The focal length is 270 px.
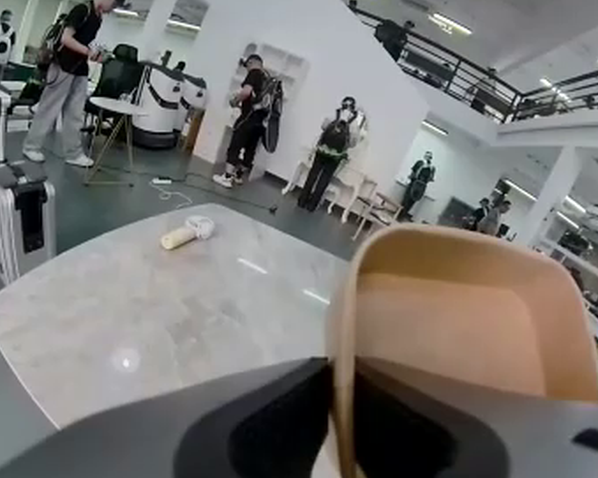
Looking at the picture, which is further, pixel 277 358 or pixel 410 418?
pixel 277 358

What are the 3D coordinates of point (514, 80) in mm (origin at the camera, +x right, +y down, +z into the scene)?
(5556, -4220, 5023)

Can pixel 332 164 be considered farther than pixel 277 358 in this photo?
Yes

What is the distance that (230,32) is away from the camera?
355.7 centimetres

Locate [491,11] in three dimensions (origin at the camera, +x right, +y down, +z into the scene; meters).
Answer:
(4.439, -5.501, 4.158)

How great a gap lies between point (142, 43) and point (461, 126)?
5715 mm

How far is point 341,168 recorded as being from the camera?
143.11 inches

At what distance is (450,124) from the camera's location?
459.7 centimetres

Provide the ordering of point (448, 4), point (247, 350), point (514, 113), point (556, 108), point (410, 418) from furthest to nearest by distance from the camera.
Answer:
1. point (448, 4)
2. point (514, 113)
3. point (556, 108)
4. point (247, 350)
5. point (410, 418)

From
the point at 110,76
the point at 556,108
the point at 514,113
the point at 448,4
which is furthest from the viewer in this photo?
the point at 448,4

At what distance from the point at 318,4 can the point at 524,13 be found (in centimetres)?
481.6

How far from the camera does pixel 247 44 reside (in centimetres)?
352.1

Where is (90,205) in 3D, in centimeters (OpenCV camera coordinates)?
(-156.9, -24.0, 176.4)

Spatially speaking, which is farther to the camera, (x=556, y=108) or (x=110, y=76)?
(x=556, y=108)

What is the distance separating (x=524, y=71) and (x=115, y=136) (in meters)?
8.443

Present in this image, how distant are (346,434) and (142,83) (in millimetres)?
3934

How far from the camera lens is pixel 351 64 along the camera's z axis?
3.478 m

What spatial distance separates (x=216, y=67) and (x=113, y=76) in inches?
65.66

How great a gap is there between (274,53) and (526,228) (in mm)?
4391

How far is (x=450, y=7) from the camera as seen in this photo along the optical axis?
4.980 m

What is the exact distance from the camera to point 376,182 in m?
3.965

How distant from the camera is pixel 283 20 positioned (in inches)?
133.07

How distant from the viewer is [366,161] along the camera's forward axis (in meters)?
3.901
